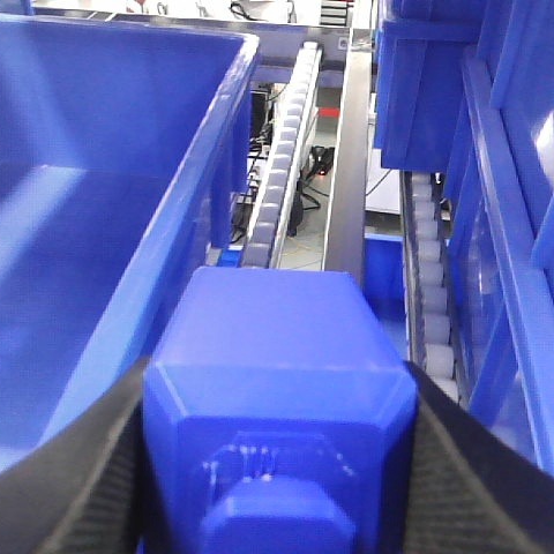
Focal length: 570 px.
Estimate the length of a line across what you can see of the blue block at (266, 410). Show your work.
Real size ≈ 4.5 cm
Edge pixels: (143, 410), (414, 410)
Apparent size = 414 - 143 = 271 px
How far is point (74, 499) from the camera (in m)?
0.068
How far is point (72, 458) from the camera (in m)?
0.079
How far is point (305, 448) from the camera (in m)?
0.083
